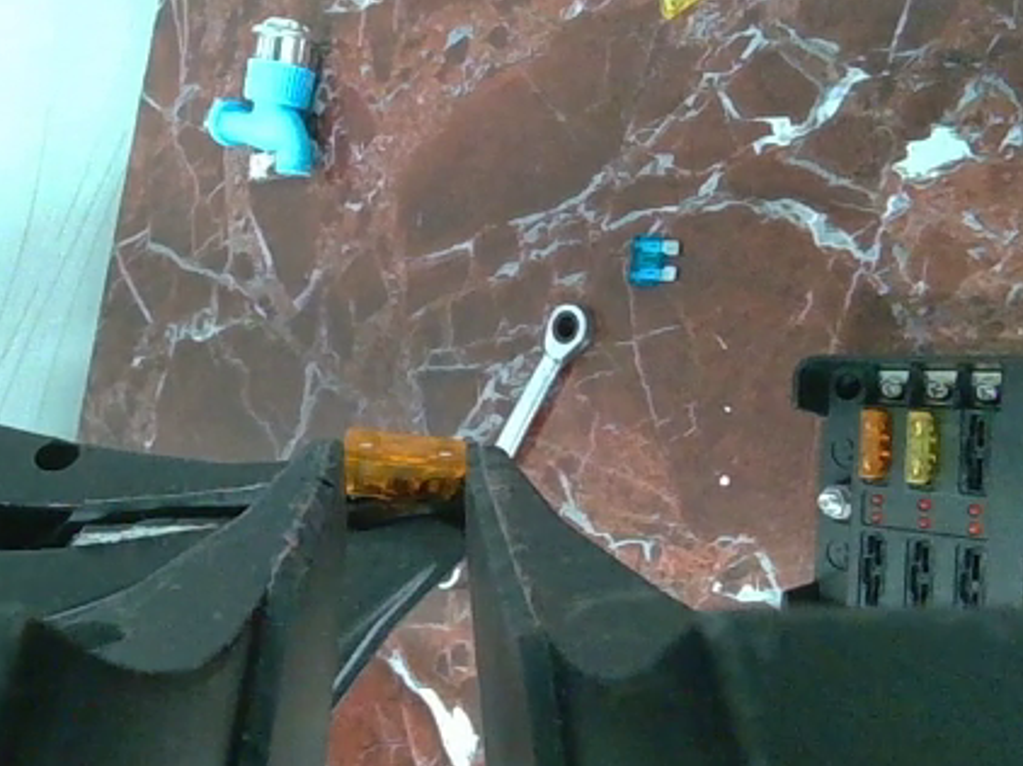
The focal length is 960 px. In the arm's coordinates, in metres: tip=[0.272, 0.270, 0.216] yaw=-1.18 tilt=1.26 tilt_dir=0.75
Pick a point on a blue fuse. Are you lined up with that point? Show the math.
Blue fuse: pixel (653, 267)
Where the gripper would land if lowered vertically: (394, 463)
Offset right in the image ≈ -0.080 m, after correcting for the viewing angle (in raw pixels, the point is right of the landing spot)
Offset up in the image ≈ 0.090 m
Image right, in the arm's axes = (cos(yaw), sin(yaw)) = (cos(-1.18), sin(-1.18)) = (0.381, -0.925)
Image up, in the arm's axes = (-sin(yaw), cos(yaw)) = (0.925, 0.381)
Move = offset right * image right + offset up * image up = -0.080 * (0.381, -0.925) + 0.090 * (0.925, 0.381) = (0.053, 0.108) m
New position = tip + move = (0.272, 0.270) + (0.053, 0.108) = (0.325, 0.378) m
Length of the move = sqrt(0.053^2 + 0.108^2) = 0.120 m
Lined up (within 0.02 m)? 0.120 >= 0.02, so no
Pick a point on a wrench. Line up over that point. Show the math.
Wrench: pixel (566, 338)
Where the gripper would land if lowered vertically: (394, 463)
Offset right in the image ≈ -0.123 m, after correcting for the viewing angle (in raw pixels, the point is right of the landing spot)
Offset up in the image ≈ 0.071 m
Image right, in the arm's axes = (cos(yaw), sin(yaw)) = (cos(-1.18), sin(-1.18)) = (0.381, -0.925)
Image up, in the arm's axes = (-sin(yaw), cos(yaw)) = (0.925, 0.381)
Move = offset right * image right + offset up * image up = -0.123 * (0.381, -0.925) + 0.071 * (0.925, 0.381) = (0.019, 0.141) m
New position = tip + move = (0.272, 0.270) + (0.019, 0.141) = (0.291, 0.411) m
Length of the move = sqrt(0.019^2 + 0.141^2) = 0.142 m
Lined up already (within 0.02 m)? 0.142 >= 0.02, so no
